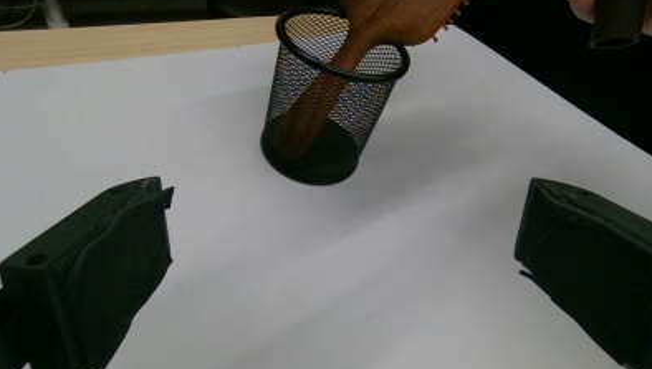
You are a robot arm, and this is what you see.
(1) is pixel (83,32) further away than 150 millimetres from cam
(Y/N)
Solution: Y
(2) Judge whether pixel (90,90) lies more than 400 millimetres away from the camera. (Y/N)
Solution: N
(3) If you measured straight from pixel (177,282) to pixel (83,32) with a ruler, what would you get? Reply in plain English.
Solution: Approximately 319 millimetres.
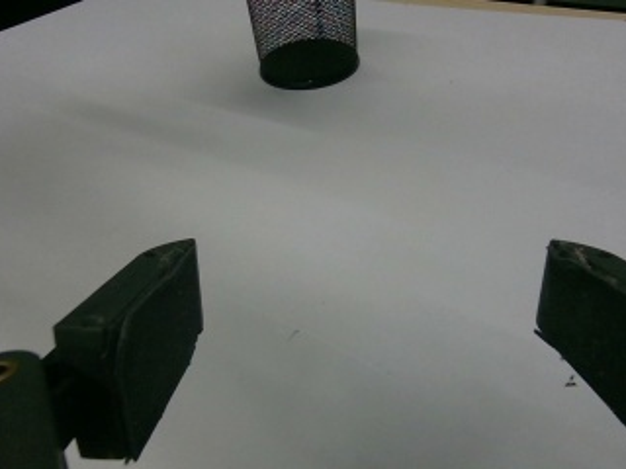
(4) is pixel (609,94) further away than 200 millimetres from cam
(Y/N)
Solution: Y
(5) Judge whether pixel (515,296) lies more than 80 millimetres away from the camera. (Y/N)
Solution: Y
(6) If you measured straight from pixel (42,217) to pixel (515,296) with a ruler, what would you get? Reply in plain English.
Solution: Approximately 257 millimetres.
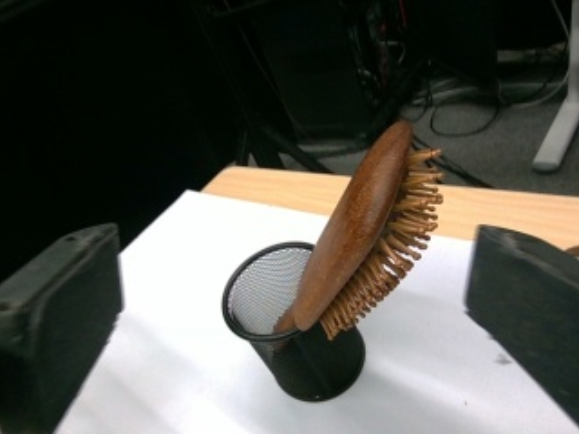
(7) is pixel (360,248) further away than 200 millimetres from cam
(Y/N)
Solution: N
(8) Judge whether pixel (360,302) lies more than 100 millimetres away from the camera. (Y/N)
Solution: Y
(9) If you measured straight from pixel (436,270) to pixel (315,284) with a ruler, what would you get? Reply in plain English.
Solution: Approximately 204 millimetres.
